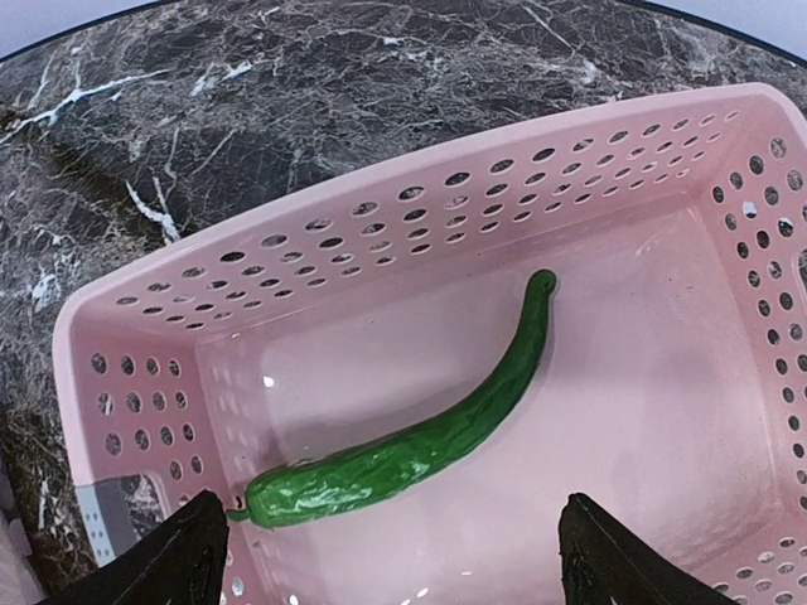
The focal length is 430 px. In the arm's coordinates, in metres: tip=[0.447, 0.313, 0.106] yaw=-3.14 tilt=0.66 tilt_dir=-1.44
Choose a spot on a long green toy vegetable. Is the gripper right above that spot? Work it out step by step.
Long green toy vegetable: pixel (362, 475)
Where the gripper would land: (410, 476)
Gap right in the image ≈ -0.018 m
Gap up in the image ≈ 0.000 m
Image right, in the arm's axes = (cos(yaw), sin(yaw)) = (cos(-3.14), sin(-3.14)) = (-1.000, -0.002)
Image up, in the arm's axes = (-sin(yaw), cos(yaw)) = (0.002, -1.000)
Move = gap right × image right + gap up × image up = -0.018 × (-1.000, -0.002) + 0.000 × (0.002, -1.000) = (0.018, 0.000) m
Goal = tip + move = (0.447, 0.313) + (0.018, 0.000) = (0.465, 0.313) m
Length of the move = √(0.018² + 0.000²) = 0.018 m
Lined up (within 0.02 m)? 0.018 < 0.02, so yes
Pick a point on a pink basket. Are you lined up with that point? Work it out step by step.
Pink basket: pixel (323, 320)
Where the gripper would land: (410, 476)
Gap right in the image ≈ -0.040 m
Gap up in the image ≈ 0.063 m
Image right, in the arm's axes = (cos(yaw), sin(yaw)) = (cos(-3.14), sin(-3.14)) = (-1.000, -0.002)
Image up, in the arm's axes = (-sin(yaw), cos(yaw)) = (0.002, -1.000)
Move = gap right × image right + gap up × image up = -0.040 × (-1.000, -0.002) + 0.063 × (0.002, -1.000) = (0.040, -0.063) m
Goal = tip + move = (0.447, 0.313) + (0.040, -0.063) = (0.487, 0.250) m
Length of the move = √(0.040² + (-0.063)²) = 0.075 m
Lined up (within 0.02 m)? 0.075 ≥ 0.02, so no
